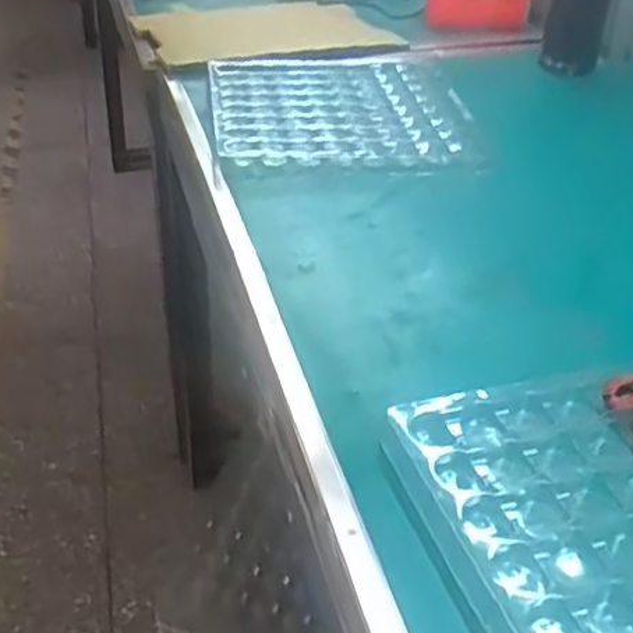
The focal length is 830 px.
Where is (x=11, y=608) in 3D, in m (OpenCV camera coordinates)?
(-0.439, 0.420, 1.180)

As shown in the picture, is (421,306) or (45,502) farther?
(45,502)

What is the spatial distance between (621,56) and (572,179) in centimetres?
43.0

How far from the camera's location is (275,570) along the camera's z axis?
87.3 centimetres

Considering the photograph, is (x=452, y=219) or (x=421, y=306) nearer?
(x=421, y=306)

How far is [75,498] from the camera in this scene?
134.2 cm

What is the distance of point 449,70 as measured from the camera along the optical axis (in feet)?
3.539

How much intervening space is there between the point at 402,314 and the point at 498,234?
165 mm

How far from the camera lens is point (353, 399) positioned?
1.798 ft

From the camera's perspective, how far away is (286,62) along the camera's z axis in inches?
41.18

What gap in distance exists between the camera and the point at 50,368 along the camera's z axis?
1.571 m

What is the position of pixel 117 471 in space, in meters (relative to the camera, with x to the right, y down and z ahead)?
(-0.344, 0.269, 1.424)

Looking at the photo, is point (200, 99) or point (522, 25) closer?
point (200, 99)

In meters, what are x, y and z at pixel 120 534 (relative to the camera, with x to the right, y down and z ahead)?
(-0.327, 0.364, 1.375)

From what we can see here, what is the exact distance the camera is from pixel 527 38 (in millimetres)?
1195

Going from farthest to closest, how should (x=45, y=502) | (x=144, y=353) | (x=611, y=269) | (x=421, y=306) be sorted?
(x=144, y=353) > (x=45, y=502) > (x=611, y=269) > (x=421, y=306)

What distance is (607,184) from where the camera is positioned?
0.849 m

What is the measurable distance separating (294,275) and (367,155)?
21.9cm

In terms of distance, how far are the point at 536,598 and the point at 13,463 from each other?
1156 millimetres

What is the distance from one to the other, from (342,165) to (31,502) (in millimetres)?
838

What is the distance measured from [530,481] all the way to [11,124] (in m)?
2.267

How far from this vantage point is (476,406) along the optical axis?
52.3 cm

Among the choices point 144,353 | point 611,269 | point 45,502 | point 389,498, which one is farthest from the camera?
point 144,353
